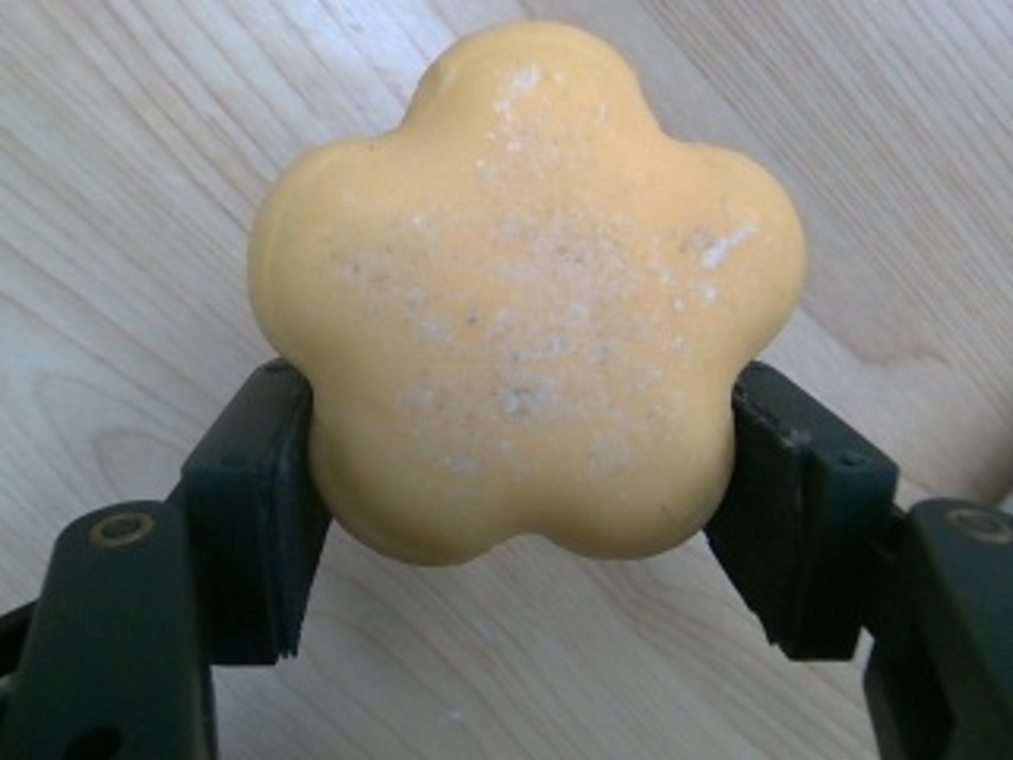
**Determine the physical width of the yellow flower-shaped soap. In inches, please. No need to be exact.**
2

